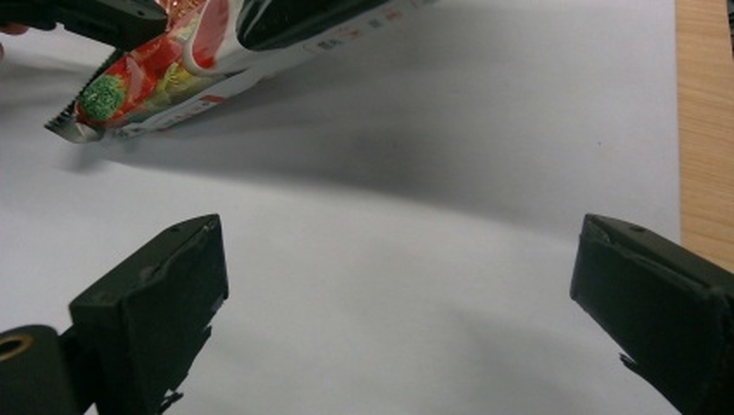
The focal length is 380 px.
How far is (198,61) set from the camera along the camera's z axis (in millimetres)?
134

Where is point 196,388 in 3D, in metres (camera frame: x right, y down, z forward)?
(-0.056, 0.060, 0.124)

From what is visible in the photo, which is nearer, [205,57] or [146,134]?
[205,57]

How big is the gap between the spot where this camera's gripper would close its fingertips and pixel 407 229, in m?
0.04

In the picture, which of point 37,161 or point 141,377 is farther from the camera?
point 37,161

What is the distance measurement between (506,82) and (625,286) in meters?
0.14

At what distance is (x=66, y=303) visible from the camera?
5.54 inches

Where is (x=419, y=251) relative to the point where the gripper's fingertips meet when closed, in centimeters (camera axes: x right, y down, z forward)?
(1.2, 1.0, 3.2)

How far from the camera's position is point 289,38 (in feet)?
0.36

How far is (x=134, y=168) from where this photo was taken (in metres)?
0.17

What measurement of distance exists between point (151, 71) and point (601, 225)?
16.2 cm

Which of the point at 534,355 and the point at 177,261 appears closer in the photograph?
the point at 177,261

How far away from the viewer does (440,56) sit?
199mm

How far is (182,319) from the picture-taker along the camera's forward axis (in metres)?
0.07

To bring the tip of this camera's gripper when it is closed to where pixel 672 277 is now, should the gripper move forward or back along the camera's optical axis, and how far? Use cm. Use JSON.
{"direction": "back", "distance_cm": 4.8}

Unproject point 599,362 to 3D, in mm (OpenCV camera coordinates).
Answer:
(75, 50, 121)

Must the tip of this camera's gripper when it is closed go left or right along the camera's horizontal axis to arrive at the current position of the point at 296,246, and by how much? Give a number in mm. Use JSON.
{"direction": "left", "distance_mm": 36}

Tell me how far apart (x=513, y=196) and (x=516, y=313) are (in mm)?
49

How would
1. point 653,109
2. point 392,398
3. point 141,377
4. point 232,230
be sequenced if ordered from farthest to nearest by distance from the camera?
point 653,109
point 232,230
point 392,398
point 141,377

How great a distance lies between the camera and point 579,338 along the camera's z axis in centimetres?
12.5

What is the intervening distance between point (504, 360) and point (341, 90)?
14.1cm

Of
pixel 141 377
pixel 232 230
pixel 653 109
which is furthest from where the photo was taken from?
pixel 653 109

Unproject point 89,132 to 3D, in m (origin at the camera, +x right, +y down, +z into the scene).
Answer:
(-0.122, -0.033, 0.164)

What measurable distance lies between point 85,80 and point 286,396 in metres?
0.20

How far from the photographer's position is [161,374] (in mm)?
64

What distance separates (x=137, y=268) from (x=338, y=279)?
0.08 meters

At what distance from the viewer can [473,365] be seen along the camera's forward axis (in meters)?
0.12
